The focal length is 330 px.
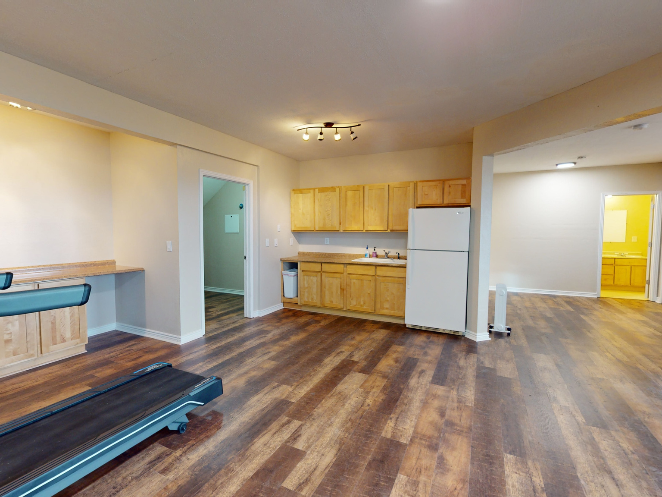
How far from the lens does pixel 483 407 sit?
103 inches

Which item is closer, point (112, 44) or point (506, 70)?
point (112, 44)

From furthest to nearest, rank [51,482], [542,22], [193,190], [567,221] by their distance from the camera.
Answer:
[567,221]
[193,190]
[542,22]
[51,482]

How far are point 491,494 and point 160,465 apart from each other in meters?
1.86

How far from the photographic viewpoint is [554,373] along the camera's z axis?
3244 mm

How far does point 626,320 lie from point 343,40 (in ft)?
18.9

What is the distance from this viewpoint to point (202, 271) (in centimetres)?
412

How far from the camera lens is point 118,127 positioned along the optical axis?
307 centimetres

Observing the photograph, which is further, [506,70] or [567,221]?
[567,221]

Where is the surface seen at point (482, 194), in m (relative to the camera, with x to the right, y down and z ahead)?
(1.85, -0.67, 4.11)

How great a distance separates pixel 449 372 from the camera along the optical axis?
3.24 m

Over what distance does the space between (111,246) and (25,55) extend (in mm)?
2530

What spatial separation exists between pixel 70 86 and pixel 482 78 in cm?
348

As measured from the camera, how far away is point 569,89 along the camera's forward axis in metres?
3.05

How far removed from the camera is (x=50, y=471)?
1.48 m

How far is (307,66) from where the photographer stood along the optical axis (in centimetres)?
254

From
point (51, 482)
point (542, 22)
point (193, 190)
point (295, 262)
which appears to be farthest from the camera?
point (295, 262)

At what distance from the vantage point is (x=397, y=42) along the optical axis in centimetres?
225

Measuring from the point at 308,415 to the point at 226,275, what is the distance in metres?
5.00

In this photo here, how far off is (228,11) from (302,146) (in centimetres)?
310

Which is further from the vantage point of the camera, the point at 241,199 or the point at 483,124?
the point at 241,199

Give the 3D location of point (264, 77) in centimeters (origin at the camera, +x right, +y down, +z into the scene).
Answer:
(-57, -144, 272)

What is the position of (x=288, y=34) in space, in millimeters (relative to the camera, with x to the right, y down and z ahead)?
(-286, -1412, 2135)
